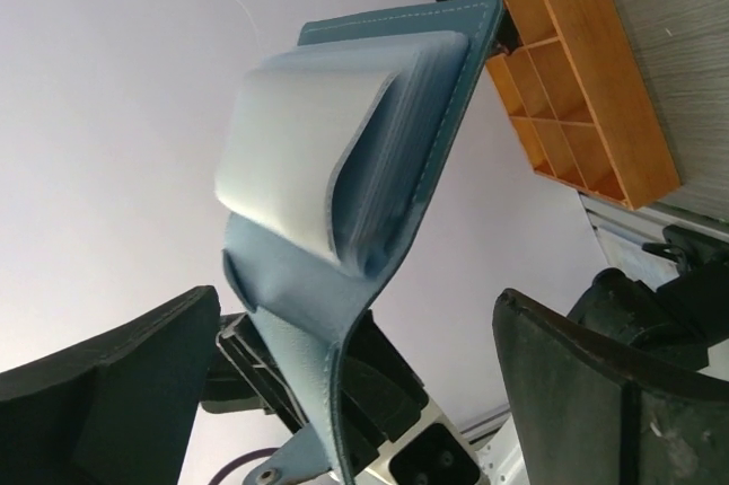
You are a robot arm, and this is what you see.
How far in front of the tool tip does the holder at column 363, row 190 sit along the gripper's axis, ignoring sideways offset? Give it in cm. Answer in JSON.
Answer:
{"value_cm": 1.1}
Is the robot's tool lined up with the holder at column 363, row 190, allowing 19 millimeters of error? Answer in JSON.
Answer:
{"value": false}
